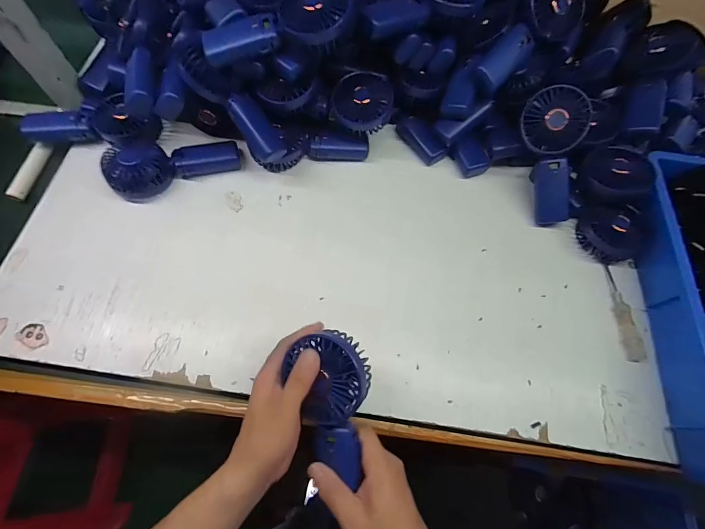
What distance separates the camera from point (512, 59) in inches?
19.10

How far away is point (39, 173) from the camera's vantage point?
541 mm

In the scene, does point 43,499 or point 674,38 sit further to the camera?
point 43,499

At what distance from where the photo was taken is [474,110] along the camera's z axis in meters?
0.515

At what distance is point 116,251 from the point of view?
477 millimetres

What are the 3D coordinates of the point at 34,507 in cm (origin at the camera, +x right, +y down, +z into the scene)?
(-73.5, 56.2, 81.8)

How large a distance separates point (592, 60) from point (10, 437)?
45.47 inches

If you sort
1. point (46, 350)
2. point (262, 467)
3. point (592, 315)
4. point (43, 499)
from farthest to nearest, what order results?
point (43, 499) → point (592, 315) → point (46, 350) → point (262, 467)

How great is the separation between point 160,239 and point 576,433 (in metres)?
0.583

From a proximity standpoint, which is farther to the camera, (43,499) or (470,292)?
(43,499)

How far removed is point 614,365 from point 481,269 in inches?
7.95

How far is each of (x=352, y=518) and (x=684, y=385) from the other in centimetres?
41.2

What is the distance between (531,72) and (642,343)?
15.63 inches

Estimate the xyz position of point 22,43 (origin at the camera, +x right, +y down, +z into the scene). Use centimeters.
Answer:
(-43.3, -29.0, 46.4)

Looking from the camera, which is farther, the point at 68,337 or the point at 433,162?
the point at 433,162

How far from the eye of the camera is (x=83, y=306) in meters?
0.447

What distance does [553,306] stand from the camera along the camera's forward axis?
1.586 feet

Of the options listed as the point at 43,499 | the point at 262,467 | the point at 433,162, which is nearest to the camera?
the point at 262,467

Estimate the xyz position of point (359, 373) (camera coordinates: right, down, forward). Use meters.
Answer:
(0.006, 0.100, 0.324)

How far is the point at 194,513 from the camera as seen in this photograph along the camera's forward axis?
31.4 centimetres

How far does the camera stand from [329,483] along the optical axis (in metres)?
0.333

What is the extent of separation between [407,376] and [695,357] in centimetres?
32.6

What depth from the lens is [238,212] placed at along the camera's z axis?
0.517 meters
